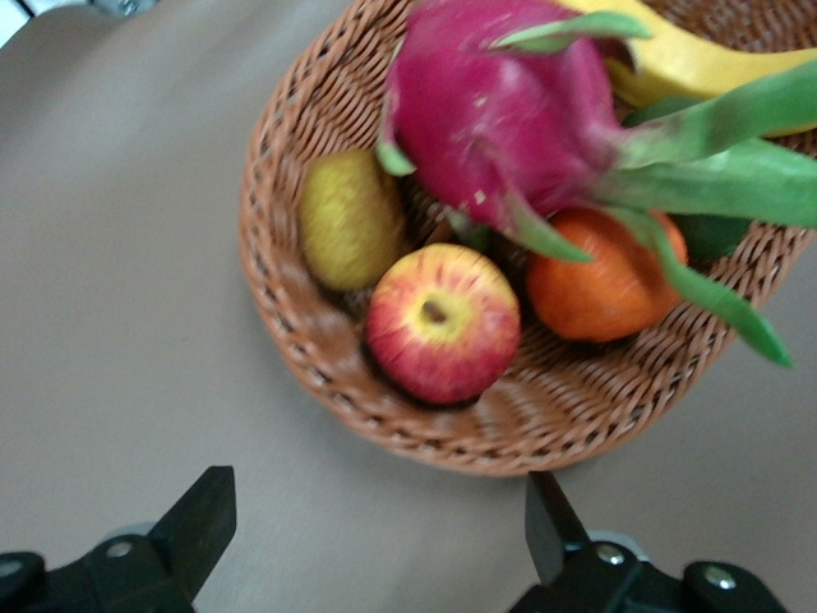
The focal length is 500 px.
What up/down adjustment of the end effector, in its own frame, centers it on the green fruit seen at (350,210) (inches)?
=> 4.0 inches up
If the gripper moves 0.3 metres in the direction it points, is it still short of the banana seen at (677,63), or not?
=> no
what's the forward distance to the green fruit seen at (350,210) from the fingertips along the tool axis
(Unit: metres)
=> 0.068 metres
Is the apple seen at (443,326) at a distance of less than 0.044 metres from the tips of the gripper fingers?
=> no
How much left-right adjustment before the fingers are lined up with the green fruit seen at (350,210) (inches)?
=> 0.7 inches left
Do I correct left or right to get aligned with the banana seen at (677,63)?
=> right
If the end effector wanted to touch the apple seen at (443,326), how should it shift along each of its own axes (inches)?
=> 0.9 inches right; 2.0 inches up; 2.2 inches forward
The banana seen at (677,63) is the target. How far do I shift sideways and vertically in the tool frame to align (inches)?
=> 6.0 inches right; 7.3 inches up
